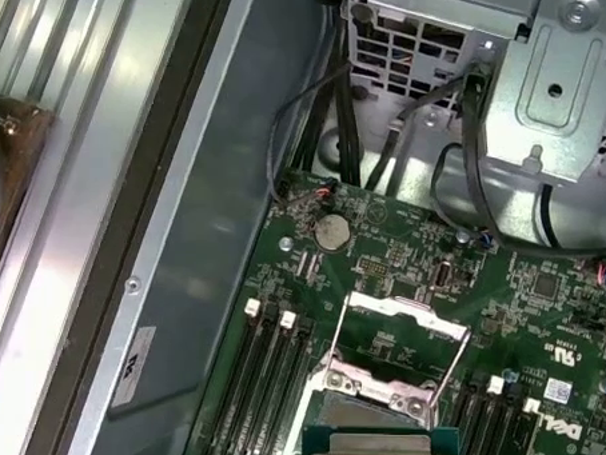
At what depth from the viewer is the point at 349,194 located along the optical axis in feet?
1.015

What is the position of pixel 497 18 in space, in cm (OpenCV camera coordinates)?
(8.5, -9.1, 23.5)

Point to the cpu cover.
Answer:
[407, 311]

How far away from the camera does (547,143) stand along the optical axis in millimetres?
220

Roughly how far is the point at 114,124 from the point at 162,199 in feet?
0.712

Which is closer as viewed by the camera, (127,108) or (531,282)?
(531,282)

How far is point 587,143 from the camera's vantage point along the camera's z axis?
8.62 inches

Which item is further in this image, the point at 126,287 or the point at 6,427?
the point at 6,427

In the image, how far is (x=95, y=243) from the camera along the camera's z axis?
1.126ft

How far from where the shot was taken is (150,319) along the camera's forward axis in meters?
0.176

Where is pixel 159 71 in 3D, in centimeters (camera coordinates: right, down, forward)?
(-9.4, -10.2, 36.0)

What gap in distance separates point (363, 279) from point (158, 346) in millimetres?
133

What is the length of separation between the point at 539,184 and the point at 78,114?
295 millimetres

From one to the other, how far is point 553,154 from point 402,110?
0.128 m

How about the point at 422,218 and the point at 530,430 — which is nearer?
the point at 530,430

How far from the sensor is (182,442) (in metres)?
0.291

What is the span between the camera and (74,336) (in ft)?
0.511

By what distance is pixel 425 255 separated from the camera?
29.8 cm

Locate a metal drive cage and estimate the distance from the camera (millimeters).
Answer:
(565, 78), 224 millimeters
